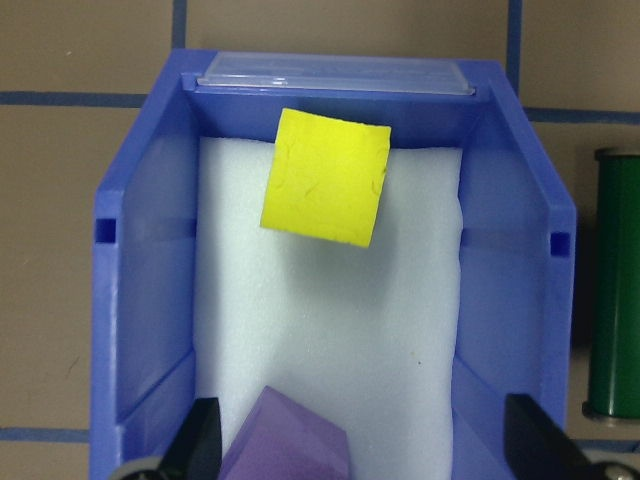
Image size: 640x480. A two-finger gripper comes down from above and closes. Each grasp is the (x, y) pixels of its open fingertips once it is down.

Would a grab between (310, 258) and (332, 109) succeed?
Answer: Yes

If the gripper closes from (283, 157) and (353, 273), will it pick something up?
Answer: No

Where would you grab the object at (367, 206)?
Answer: [[256, 171], [393, 198]]

